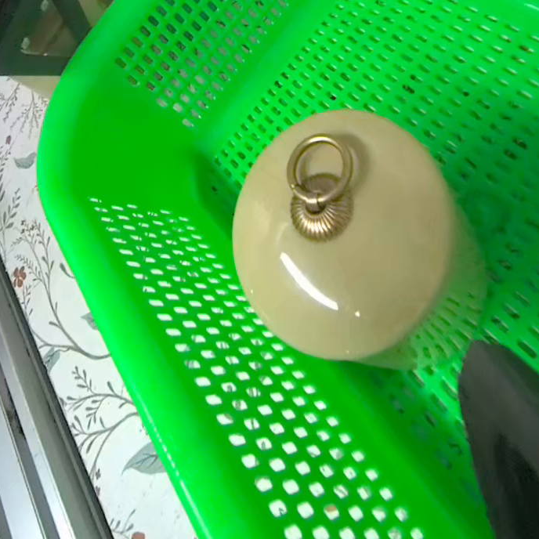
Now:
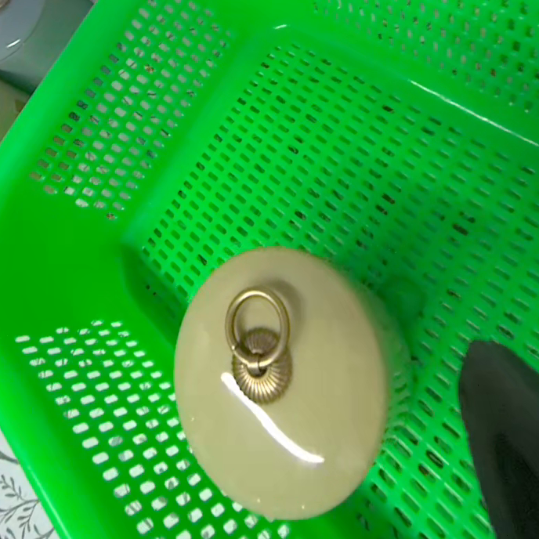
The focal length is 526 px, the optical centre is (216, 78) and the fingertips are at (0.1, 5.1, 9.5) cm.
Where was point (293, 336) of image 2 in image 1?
[355, 184]
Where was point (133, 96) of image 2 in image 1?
[219, 4]
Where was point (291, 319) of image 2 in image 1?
[356, 168]
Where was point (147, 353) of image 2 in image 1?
[210, 247]
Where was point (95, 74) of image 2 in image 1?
out of view
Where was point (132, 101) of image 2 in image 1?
[218, 9]
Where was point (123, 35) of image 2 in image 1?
out of view
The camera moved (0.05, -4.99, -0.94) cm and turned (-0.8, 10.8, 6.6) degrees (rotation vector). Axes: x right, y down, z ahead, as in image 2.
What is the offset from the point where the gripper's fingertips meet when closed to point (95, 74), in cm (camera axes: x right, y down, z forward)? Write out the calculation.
In image 1: out of view, so can't triangulate
Depth by eye ≈ 28.7 cm
Right of the camera = (x - centre x) · depth / focal length = (95 - 216) · 28.7 / 526 = -6.6 cm
Down from the camera = (y - centre y) · depth / focal length = (74 - 78) · 28.7 / 526 = -0.2 cm
From the fingertips = (right, down, depth) - fingertips = (-6.6, -0.2, 28.7) - (0.1, 5.1, 9.5) = (-6.7, -5.3, 19.2) cm
Would the fingertips close on that exact spot? no
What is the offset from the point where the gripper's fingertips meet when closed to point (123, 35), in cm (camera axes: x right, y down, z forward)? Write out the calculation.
In image 1: out of view, so can't triangulate
Depth by eye ≈ 29.1 cm
Right of the camera ≈ -5.2 cm
Down from the camera ≈ -2.2 cm
From the fingertips = (right, down, depth) - fingertips = (-5.2, -2.2, 29.1) - (0.1, 5.1, 9.5) = (-5.3, -7.3, 19.6) cm
Would the fingertips close on that exact spot? no
